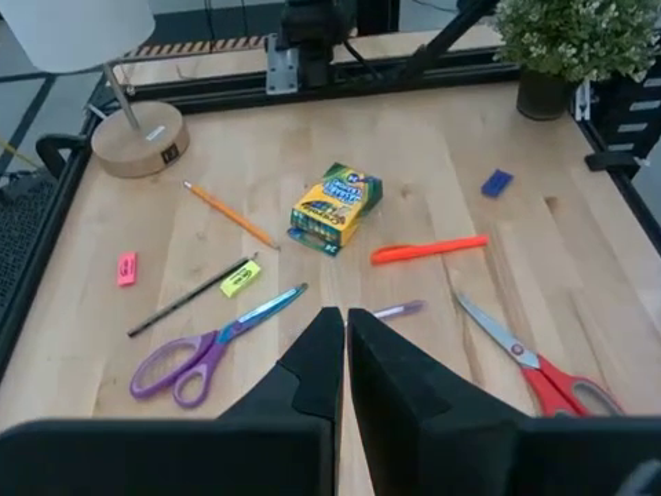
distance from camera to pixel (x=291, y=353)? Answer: 0.080 metres
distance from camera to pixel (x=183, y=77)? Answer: 0.768 metres
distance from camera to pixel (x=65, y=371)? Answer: 0.456 metres
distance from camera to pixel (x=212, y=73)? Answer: 0.769 metres
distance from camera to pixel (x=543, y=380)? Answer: 0.417 metres
